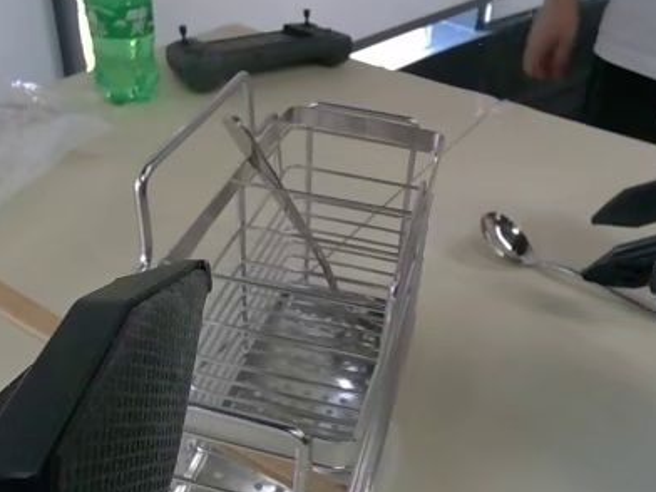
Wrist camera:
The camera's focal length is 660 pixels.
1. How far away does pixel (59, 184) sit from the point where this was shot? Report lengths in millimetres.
Close to 540 millimetres.
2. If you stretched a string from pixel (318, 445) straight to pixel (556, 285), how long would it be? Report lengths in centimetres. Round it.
Roughly 33 centimetres in a straight line.
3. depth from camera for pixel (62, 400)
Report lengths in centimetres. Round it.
Roughly 6 centimetres from the viewpoint.
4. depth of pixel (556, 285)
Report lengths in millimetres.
Estimated at 457 millimetres.
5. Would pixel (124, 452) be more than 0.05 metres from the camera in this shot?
yes
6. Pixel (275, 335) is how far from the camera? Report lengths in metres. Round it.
Looks like 0.38 metres.
